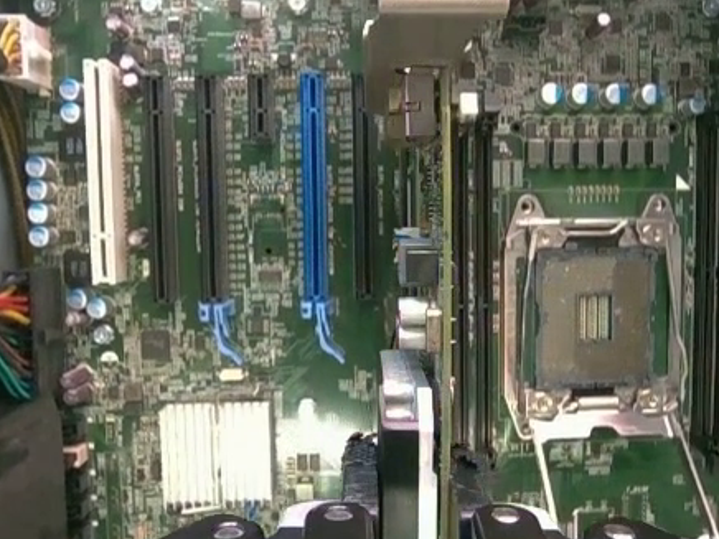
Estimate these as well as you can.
Question: To make the gpu seen at (411, 439) as far from the camera as the processor socket seen at (594, 309), which way would the gpu seen at (411, 439) need to move, toward the camera or away from the camera?
Answer: Away from the camera

Question: If this photo were converted to a disparity image with closer points shown lighter, which would be lighter, the gpu seen at (411, 439) or the processor socket seen at (594, 309)?
Answer: The gpu

Question: With x counting up from the image's left edge, would assigning the gpu seen at (411, 439)'s x to the processor socket seen at (594, 309) by mistake give an x that is too large or too small?
Answer: Too small

